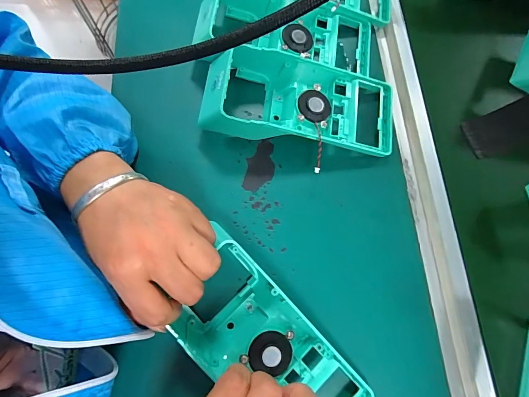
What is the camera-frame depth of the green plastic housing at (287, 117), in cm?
33.0
